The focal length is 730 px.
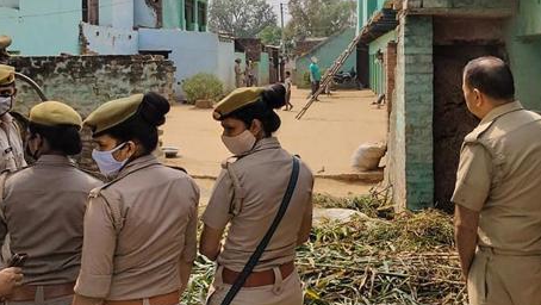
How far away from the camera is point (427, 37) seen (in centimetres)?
670

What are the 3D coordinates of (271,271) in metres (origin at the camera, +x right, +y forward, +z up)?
(0.00, 3.06, -0.49)

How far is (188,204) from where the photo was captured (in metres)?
2.73

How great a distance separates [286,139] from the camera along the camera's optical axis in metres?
17.4

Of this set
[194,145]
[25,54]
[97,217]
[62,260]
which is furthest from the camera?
[25,54]

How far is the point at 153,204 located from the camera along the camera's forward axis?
2611 mm

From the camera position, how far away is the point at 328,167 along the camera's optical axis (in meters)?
13.3

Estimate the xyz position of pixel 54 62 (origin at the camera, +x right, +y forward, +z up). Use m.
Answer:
(-3.18, 10.80, 1.32)

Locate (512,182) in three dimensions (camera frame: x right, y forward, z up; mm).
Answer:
(1050, 3174, -131)

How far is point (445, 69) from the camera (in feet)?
22.9

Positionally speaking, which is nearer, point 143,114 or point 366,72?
point 143,114

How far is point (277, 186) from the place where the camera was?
9.95 ft

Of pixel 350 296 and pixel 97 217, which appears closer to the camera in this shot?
pixel 97 217

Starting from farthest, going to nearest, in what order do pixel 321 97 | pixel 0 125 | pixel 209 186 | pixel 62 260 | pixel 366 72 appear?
pixel 366 72, pixel 321 97, pixel 209 186, pixel 0 125, pixel 62 260

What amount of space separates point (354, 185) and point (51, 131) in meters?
8.86

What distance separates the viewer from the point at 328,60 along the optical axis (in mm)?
44467

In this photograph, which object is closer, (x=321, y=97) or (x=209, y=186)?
(x=209, y=186)

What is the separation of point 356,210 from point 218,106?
4660mm

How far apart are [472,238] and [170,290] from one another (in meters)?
1.38

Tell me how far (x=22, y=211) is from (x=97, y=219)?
60cm

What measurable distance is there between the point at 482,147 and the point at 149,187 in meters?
1.47

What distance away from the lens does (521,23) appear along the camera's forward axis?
630 centimetres

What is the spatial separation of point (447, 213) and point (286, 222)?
401cm
